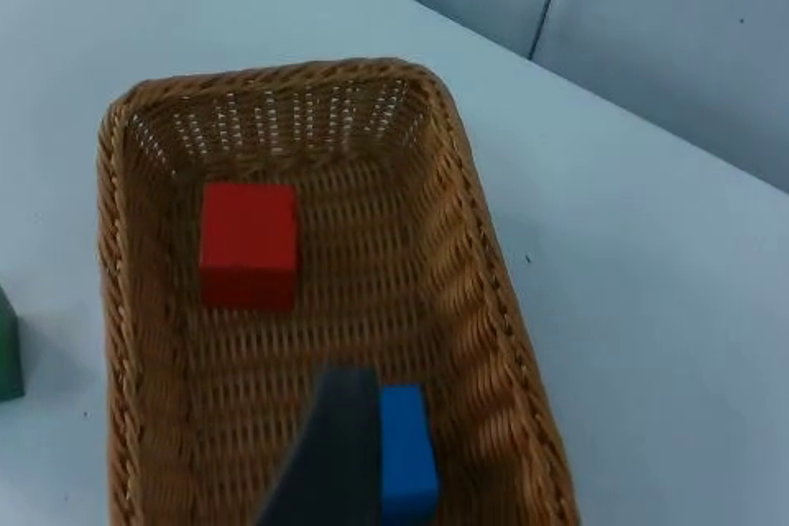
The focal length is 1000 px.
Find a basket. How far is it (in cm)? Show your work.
Location: (115, 232)
Endpoints: (103, 307), (514, 289)
Size in pixels = sqrt((514 - 103)**2 + (307 - 289)**2) = 411 px
Real size ~ 19.8 cm
Depth = focal length * real size / size in pixels = 1000 * 19.8 / 411 = 48.2 cm
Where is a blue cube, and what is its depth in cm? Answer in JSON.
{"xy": [401, 470], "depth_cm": 43.8}
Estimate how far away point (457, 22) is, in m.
0.715
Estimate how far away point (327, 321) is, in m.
0.534
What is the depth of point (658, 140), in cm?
61.8
